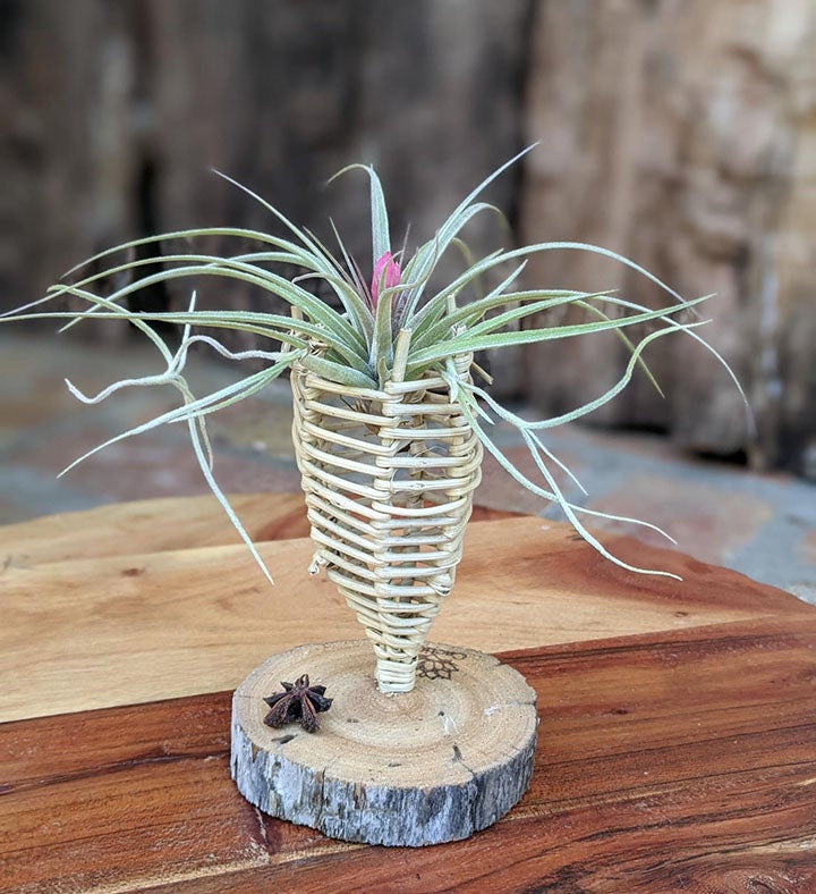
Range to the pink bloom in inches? 21 inches
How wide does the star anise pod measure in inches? 1 inch
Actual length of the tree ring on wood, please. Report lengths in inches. 4 inches
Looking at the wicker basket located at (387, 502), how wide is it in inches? 2 inches
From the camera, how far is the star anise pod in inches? 22 inches
